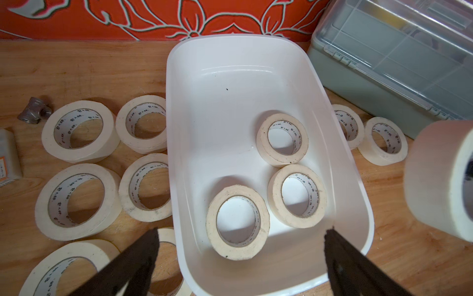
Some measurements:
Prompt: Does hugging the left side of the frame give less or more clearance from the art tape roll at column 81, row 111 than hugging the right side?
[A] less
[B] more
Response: [A] less

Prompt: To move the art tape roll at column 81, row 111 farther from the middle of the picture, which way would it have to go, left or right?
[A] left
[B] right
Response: [A] left

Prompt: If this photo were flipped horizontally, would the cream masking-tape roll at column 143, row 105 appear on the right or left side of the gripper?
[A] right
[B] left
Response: [A] right

